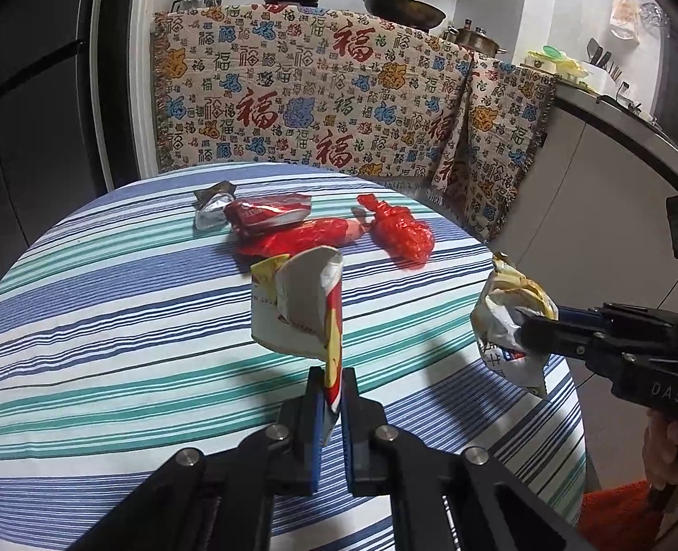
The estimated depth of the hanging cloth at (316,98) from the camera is 0.731 m.
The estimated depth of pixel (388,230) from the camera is 0.314 m.
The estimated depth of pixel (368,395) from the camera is 0.188 m.
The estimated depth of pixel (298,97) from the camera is 0.716 m.
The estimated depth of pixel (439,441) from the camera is 0.166 m.
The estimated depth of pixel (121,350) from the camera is 0.171 m.
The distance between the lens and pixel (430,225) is 0.387 m.
